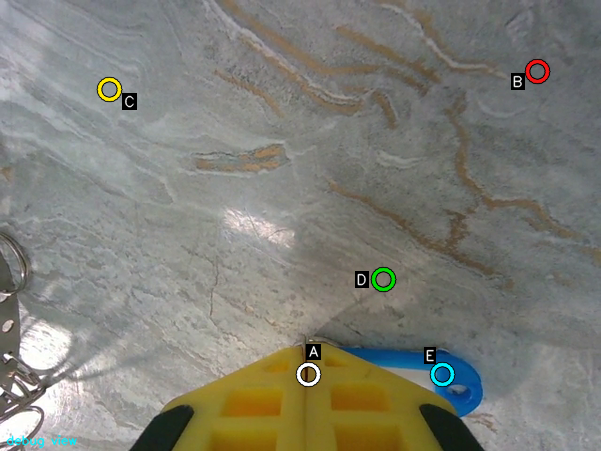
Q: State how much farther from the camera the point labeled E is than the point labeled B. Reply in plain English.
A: 25 millimetres.
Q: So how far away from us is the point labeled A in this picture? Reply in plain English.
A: Somewhere near 75 millimetres.
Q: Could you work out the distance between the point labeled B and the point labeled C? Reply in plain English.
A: I get 95 millimetres.
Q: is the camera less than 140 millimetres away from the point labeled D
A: yes
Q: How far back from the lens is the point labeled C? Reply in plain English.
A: The camera is 91 millimetres from the point labeled C.
